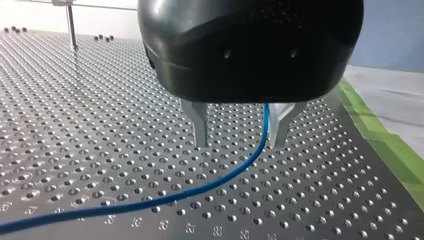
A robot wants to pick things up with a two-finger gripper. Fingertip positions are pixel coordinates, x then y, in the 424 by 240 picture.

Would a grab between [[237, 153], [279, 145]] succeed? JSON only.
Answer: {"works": true}

